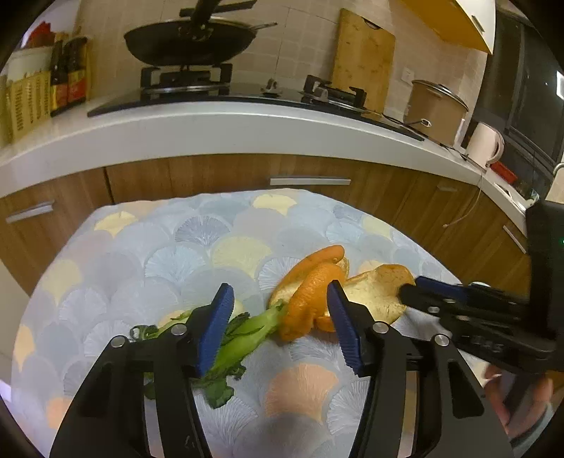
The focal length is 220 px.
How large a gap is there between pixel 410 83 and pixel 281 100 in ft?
3.381

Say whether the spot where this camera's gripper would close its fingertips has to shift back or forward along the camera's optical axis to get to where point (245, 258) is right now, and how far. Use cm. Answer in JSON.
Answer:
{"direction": "forward", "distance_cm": 7.1}

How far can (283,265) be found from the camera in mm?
207

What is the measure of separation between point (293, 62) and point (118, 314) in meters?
0.890

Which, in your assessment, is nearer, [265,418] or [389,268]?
[265,418]

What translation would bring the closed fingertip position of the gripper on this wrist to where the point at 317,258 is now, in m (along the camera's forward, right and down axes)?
(0.044, 0.029, -0.014)

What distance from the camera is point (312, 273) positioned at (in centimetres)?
14.7

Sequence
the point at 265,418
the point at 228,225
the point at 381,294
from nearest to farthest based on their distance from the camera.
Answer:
the point at 265,418
the point at 381,294
the point at 228,225

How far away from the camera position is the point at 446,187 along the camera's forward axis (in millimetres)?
506

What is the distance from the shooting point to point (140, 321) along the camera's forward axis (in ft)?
0.434

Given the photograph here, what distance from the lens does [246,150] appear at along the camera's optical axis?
0.819 feet

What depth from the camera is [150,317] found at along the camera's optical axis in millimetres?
139

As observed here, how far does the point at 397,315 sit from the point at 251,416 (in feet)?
0.463

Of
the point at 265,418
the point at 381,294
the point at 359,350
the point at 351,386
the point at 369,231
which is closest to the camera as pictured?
the point at 359,350

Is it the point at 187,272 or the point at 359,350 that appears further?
the point at 187,272

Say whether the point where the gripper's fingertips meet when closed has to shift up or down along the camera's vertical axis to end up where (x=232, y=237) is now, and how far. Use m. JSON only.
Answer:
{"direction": "up", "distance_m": 0.031}

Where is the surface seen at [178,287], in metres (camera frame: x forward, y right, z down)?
(0.163, -0.087, 0.045)

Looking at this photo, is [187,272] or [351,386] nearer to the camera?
[351,386]

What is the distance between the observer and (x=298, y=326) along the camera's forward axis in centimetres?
13.5

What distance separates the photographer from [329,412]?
11.4 cm

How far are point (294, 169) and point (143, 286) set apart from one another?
24.6 cm

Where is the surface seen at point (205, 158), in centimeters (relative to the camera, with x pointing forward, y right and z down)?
(24.5, -9.4, -9.2)

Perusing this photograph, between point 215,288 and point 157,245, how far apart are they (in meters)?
0.074

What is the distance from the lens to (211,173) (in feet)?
0.865

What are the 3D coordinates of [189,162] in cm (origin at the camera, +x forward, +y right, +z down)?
(24.1, -11.4, -8.7)

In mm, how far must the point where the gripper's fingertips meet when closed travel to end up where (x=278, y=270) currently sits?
71

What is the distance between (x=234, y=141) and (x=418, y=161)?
14.47 inches
